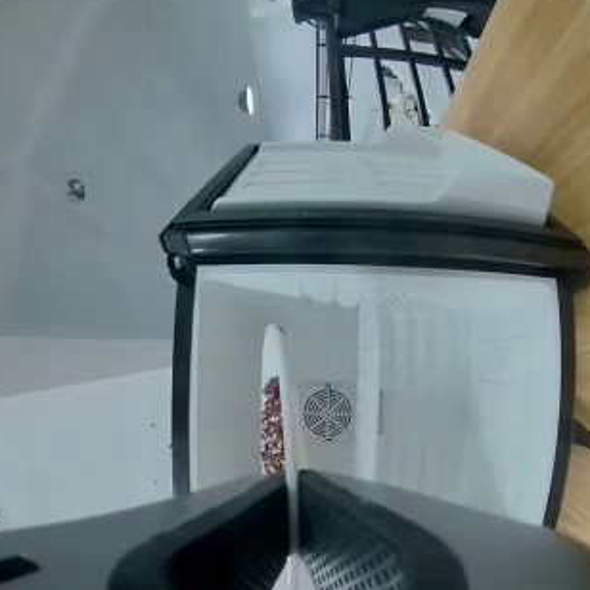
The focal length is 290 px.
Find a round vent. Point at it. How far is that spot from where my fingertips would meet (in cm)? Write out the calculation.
Where the fingertips would meet: pixel (277, 469), depth: about 10.7 cm
Round vent: pixel (326, 412), depth: about 46.7 cm
Ahead = object depth - fingertip depth = 46.7 - 10.7 = 36.0 cm
Right of the fingertips: about 5.8 cm
Down from the fingertips: about 7.8 cm
Total distance = sqrt(ahead^2 + right^2 + down^2) = sqrt(36.0^2 + 5.8^2 + 7.8^2) = 37.3 cm
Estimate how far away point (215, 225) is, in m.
0.25
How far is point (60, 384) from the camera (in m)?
1.02
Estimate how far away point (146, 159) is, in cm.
317.3
